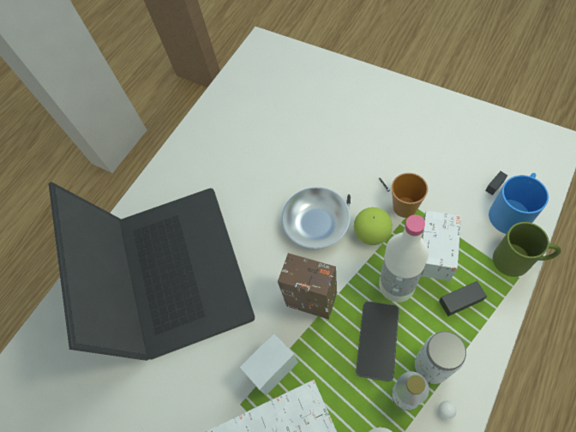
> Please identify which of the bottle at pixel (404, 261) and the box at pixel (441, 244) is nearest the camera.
The bottle
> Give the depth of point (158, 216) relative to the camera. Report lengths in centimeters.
Around 114.9 centimeters
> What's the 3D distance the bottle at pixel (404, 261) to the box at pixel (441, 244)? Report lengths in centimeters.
Around 18.4 centimeters
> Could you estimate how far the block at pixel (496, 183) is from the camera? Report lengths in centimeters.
Around 107.9 centimeters
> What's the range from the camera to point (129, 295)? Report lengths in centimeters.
Around 103.8 centimeters
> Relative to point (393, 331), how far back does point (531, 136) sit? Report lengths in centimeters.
Around 18.7 centimeters
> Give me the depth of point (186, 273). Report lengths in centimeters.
Around 107.4 centimeters
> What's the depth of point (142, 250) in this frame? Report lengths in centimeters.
Around 111.0 centimeters
